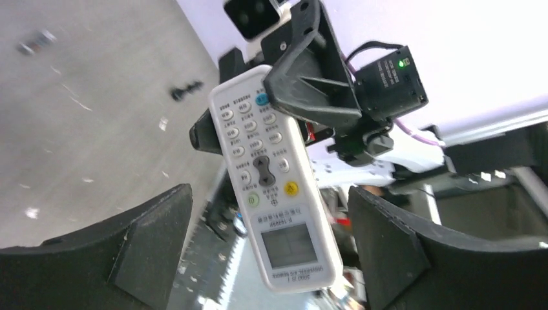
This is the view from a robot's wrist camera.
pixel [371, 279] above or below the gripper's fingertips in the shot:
below
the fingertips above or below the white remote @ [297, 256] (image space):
above
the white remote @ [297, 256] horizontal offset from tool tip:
right 16 mm
